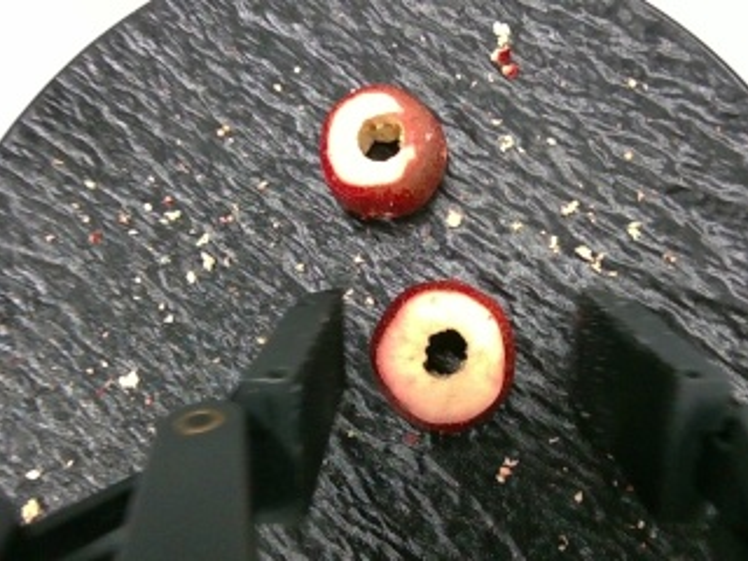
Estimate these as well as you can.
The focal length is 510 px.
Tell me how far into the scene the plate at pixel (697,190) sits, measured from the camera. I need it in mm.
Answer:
110 mm from the camera.
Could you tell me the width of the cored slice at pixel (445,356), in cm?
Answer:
Roughly 2.8 cm.
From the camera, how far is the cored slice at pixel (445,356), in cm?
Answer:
10.5 cm.
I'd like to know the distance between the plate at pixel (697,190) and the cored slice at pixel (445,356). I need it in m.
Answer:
Best guess: 0.066 m.
